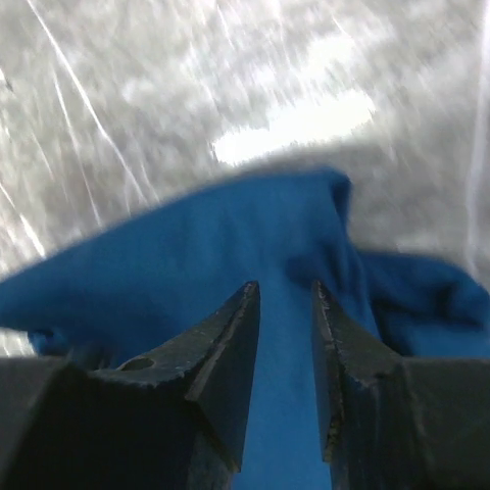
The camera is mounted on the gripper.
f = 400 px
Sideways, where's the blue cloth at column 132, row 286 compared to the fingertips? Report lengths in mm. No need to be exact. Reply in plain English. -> Estimate: 82 mm to the left.
